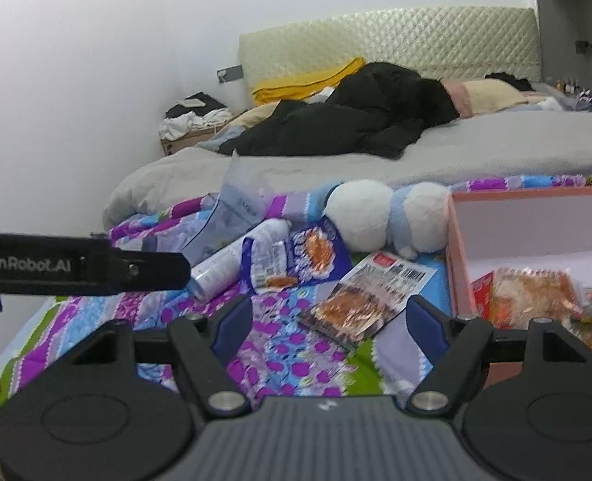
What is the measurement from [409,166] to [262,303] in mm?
441

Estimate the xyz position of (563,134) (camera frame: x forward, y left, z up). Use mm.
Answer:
(682, -699, 272)

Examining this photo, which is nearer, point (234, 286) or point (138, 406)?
point (138, 406)

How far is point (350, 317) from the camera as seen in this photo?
17.34 inches

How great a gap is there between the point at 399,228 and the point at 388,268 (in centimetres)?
6.4

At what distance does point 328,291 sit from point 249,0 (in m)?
1.992

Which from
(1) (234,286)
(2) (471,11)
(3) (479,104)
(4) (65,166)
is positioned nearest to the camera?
(1) (234,286)

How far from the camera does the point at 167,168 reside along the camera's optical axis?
91.3cm

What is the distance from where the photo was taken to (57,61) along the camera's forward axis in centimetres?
104.8

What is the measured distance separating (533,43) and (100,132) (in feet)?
7.822

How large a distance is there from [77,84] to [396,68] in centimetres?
130.9

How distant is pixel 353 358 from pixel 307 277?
0.179 meters

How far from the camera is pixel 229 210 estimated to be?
1.869 feet

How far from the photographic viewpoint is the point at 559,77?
1490 millimetres

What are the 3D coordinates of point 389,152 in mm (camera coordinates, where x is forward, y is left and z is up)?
(800, -225, 214)

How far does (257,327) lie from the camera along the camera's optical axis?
1.536 ft

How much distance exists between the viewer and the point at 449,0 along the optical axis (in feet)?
4.927

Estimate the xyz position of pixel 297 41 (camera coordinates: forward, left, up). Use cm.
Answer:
(173.9, 1.0, 112.2)

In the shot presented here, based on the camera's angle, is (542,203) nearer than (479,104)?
Yes

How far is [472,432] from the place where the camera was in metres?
0.045

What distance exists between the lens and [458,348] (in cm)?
7.4

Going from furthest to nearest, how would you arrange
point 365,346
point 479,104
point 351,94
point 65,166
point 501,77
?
point 501,77
point 65,166
point 479,104
point 351,94
point 365,346
